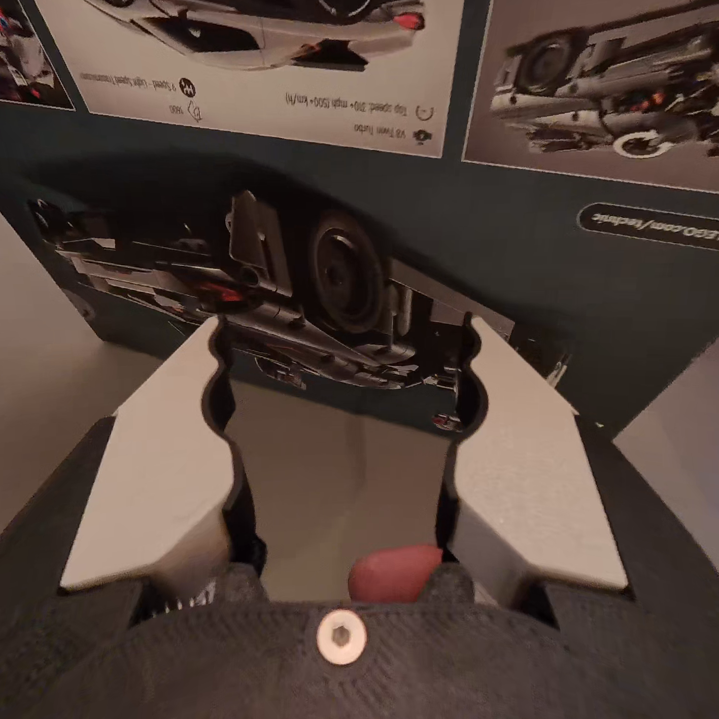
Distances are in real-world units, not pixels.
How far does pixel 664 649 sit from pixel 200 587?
0.067m

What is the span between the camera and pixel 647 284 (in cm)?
14.9

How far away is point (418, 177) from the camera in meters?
0.142

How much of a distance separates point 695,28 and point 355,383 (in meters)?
0.209

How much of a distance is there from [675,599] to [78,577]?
0.278ft

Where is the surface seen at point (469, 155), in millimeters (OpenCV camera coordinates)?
(35, -66, 132)

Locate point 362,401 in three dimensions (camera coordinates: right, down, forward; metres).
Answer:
(0.001, 0.028, 0.284)

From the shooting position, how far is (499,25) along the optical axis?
105 millimetres

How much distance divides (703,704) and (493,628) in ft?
0.081

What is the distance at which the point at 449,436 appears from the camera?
0.286 m

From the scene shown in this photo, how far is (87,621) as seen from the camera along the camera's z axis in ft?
0.175

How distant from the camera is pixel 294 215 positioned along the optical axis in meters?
0.171

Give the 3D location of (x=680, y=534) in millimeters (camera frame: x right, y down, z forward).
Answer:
(51, 28, 68)

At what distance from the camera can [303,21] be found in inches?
4.58

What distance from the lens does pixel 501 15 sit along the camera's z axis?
0.104 meters

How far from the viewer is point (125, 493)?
0.070 meters
